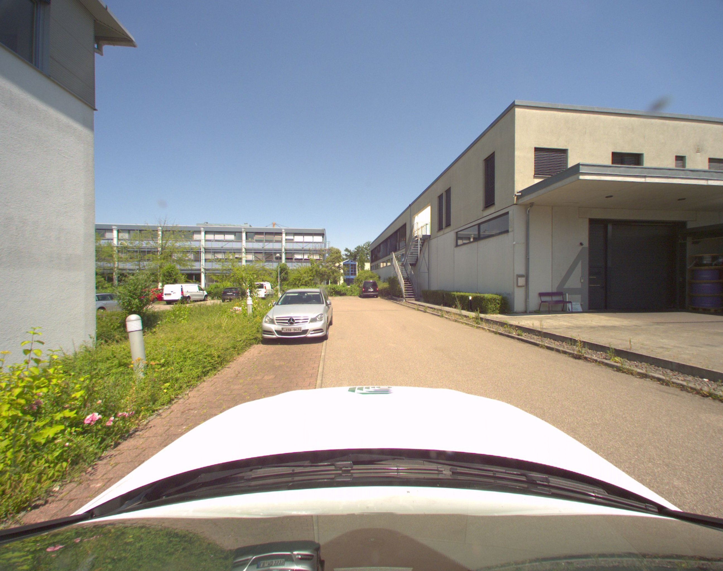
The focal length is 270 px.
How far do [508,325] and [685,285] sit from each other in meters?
11.4

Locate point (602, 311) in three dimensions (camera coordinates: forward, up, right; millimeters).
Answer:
(11757, -1182, 10260)

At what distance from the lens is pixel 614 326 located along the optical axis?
27.0ft

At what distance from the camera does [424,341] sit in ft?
24.4

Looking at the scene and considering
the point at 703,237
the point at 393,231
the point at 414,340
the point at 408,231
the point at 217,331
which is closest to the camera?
the point at 217,331

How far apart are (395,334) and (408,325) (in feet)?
6.44

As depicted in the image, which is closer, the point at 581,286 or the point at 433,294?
the point at 581,286

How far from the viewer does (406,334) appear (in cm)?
841

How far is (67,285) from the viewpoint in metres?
6.66

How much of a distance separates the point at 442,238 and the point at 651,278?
431 inches

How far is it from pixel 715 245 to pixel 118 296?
91.6 feet

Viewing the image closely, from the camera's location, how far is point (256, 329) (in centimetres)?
741

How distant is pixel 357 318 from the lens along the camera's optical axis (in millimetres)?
12507

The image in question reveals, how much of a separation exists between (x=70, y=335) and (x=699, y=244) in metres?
24.3

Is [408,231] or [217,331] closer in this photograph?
[217,331]

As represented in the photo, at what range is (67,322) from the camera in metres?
6.64

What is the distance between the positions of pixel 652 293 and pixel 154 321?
75.4 ft

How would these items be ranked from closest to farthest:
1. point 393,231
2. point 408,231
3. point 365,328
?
point 365,328
point 408,231
point 393,231

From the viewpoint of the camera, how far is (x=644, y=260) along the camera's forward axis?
1305cm

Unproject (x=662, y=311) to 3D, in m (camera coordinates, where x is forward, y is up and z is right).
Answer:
(11.86, -1.20, 12.97)

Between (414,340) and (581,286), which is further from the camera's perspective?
(581,286)

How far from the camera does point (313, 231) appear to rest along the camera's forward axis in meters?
42.9

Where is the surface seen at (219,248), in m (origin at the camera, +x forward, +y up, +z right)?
(41.41, 5.31, -22.47)
